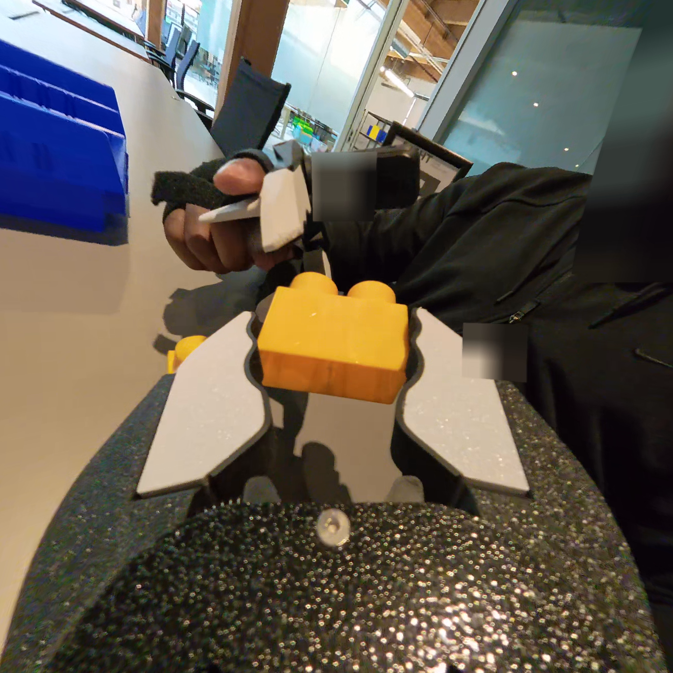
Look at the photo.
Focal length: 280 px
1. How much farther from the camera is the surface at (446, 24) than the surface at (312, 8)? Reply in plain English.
Subtracting the depth of the surface at (312, 8) from that of the surface at (446, 24) gives 42.0 inches.
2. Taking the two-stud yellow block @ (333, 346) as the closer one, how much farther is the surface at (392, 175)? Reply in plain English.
Taking the two-stud yellow block @ (333, 346) as the reference, the surface at (392, 175) is farther away by 4.3 inches.
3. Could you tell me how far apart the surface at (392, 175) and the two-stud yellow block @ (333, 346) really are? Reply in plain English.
The distance of the surface at (392, 175) from the two-stud yellow block @ (333, 346) is about 6.9 inches.
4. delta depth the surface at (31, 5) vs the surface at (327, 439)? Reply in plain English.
Seen from the camera, the surface at (31, 5) lies further off than the surface at (327, 439) by about 57.3 inches.
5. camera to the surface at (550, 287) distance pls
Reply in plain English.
The camera depth at the surface at (550, 287) is 11.8 inches.
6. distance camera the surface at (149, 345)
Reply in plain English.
In this image, the depth of the surface at (149, 345) is roughly 8.9 inches.
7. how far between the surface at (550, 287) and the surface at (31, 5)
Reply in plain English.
The distance from the surface at (550, 287) to the surface at (31, 5) is 123.7 inches.
